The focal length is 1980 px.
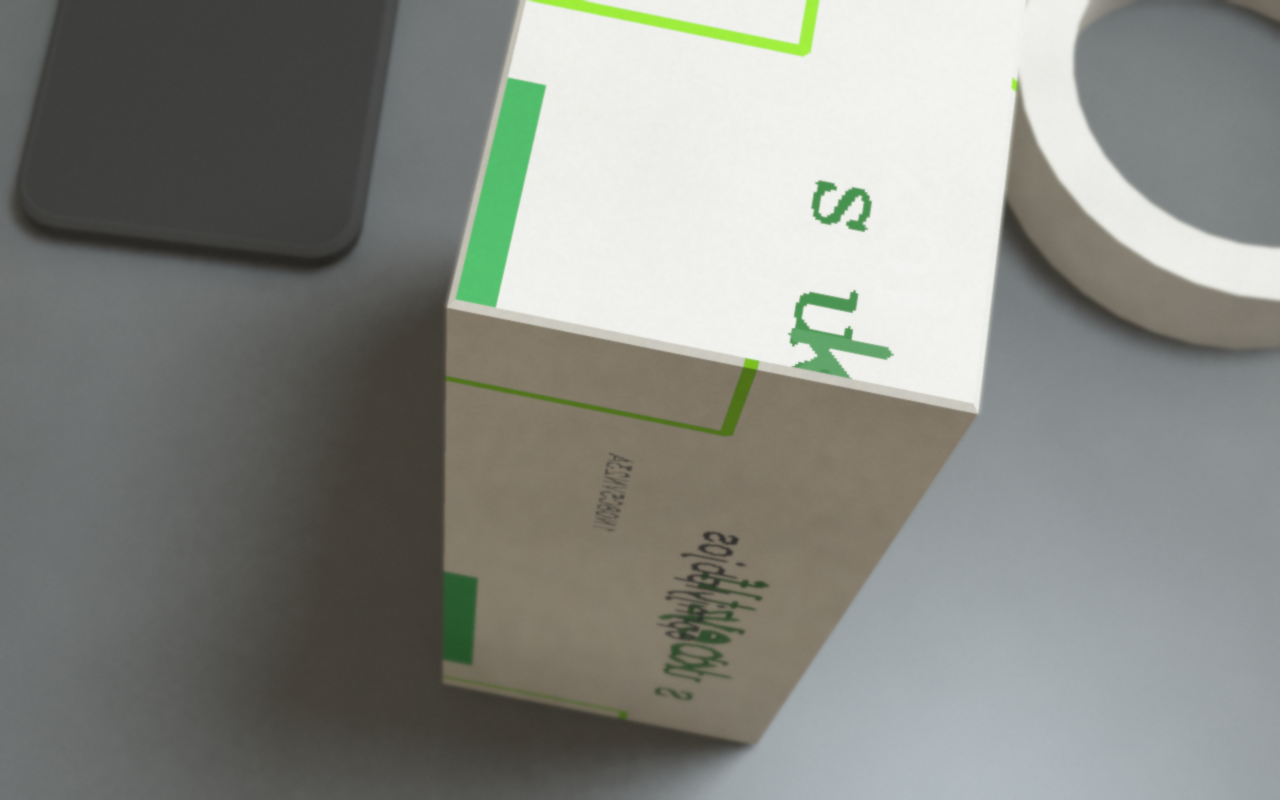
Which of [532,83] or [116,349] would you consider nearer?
[532,83]

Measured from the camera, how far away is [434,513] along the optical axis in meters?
0.385

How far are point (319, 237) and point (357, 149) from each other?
0.070 feet

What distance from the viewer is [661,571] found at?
290 millimetres

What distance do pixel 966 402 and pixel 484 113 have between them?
0.221m

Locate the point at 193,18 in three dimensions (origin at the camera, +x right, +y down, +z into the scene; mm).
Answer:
(-93, -79, 413)

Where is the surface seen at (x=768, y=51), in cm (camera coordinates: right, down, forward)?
(1.5, -4.1, 23.5)

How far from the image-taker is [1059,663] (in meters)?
0.386

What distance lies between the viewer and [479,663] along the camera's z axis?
354 millimetres

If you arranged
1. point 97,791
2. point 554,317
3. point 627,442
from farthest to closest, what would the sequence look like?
point 97,791, point 627,442, point 554,317

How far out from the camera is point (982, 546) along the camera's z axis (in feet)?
1.291

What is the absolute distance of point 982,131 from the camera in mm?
233

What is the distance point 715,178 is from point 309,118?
19.7 cm

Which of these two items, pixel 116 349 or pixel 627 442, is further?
pixel 116 349

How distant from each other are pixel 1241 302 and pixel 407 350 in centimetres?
16.7

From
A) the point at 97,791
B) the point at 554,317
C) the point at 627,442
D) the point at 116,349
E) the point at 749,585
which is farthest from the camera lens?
the point at 116,349

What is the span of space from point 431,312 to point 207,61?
0.071 meters

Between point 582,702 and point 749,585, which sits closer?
point 749,585

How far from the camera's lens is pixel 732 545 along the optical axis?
27.4cm

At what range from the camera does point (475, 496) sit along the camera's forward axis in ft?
0.899

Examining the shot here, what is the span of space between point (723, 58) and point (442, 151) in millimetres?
190

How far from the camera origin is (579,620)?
319 mm

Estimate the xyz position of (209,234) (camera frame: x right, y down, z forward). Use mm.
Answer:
(-86, -33, 395)
